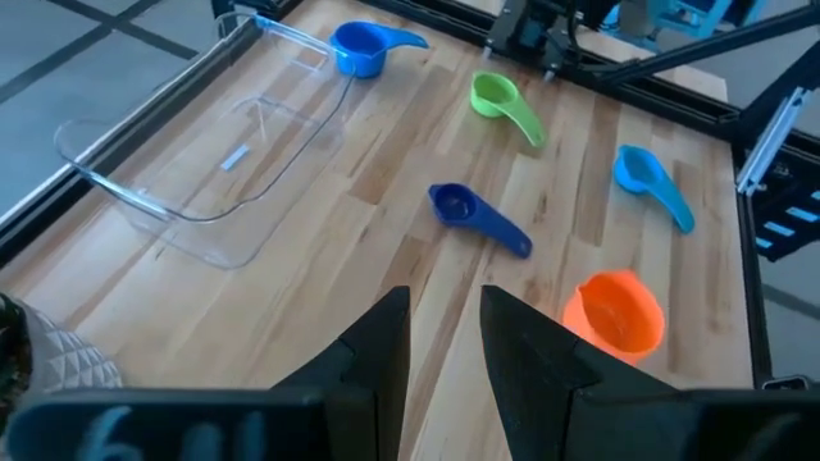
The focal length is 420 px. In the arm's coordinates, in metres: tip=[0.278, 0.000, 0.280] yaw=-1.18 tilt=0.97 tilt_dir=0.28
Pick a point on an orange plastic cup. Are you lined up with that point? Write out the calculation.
Orange plastic cup: at (613, 313)
Spot straight below the gripper: (368, 455)
Offset right in the picture ≈ 0.250 m
Offset up in the picture ≈ 0.138 m
Picture right, in the arm's axes = (cos(yaw), sin(yaw)) = (cos(-1.18), sin(-1.18)) = (0.381, -0.925)
Picture up, in the arm's axes = (-sin(yaw), cos(yaw)) = (0.925, 0.381)
Move = offset right × picture right + offset up × picture up = 0.250 × (0.381, -0.925) + 0.138 × (0.925, 0.381) = (0.223, -0.179) m
Goal = tip + move = (0.278, 0.000) + (0.223, -0.179) = (0.501, -0.179) m
Length of the move = √(0.223² + (-0.179)²) = 0.286 m
Lined up (within 0.02 m)? 0.286 ≥ 0.02, so no
